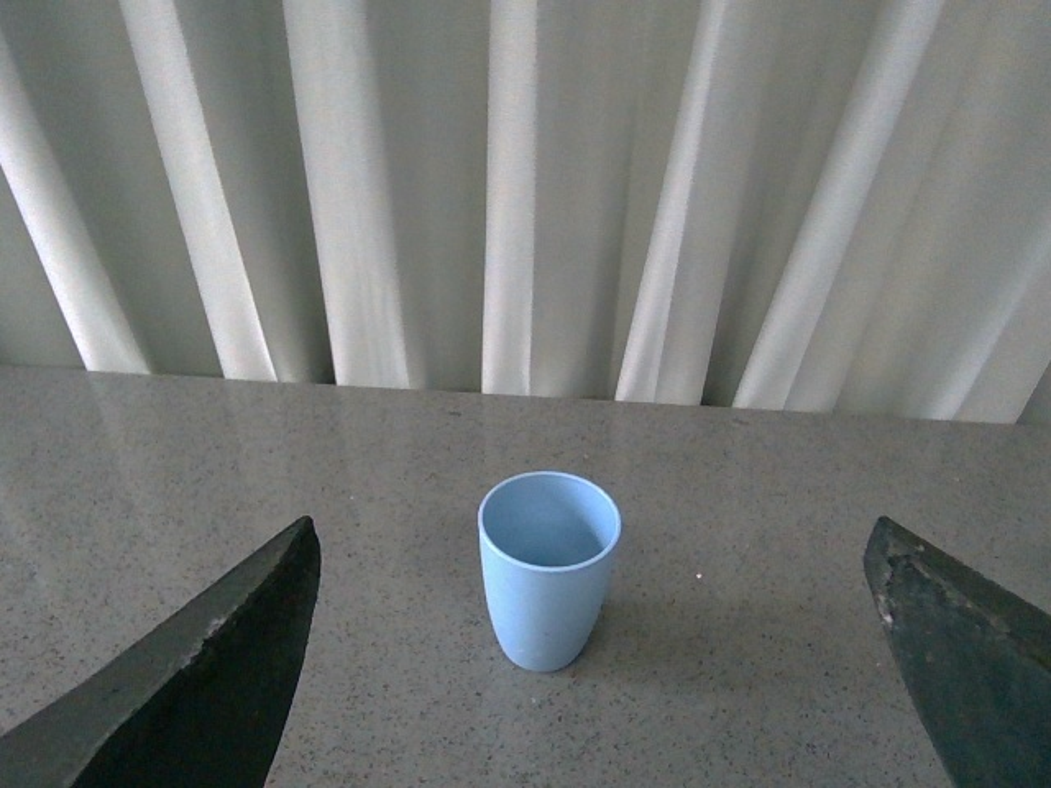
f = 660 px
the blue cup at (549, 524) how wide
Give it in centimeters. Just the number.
6.8
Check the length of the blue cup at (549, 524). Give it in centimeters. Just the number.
11.8
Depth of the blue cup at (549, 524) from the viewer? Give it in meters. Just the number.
0.409
